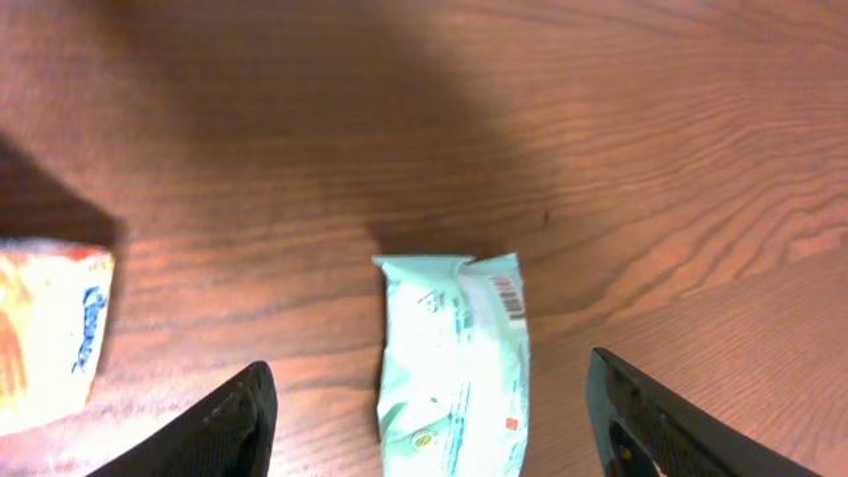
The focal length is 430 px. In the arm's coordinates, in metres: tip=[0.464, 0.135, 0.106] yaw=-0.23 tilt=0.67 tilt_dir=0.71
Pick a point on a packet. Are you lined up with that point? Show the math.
Packet: pixel (54, 272)
Spot straight below the gripper: (314, 333)
Offset right in the picture ≈ -0.088 m
Offset up in the picture ≈ 0.027 m
Picture right, in the arm's axes = (cos(yaw), sin(yaw)) = (cos(-0.23), sin(-0.23)) = (0.974, -0.228)
Picture up, in the arm's axes = (-sin(yaw), cos(yaw)) = (0.228, 0.974)
Move = offset right * picture right + offset up * picture up = -0.088 * (0.974, -0.228) + 0.027 * (0.228, 0.974) = (-0.080, 0.046) m
New position = tip + move = (0.464, 0.135) + (-0.080, 0.046) = (0.384, 0.181) m
Distance to move = sqrt((-0.080)^2 + 0.046^2) = 0.092 m
Lined up (within 0.02 m)? 0.092 >= 0.02, so no
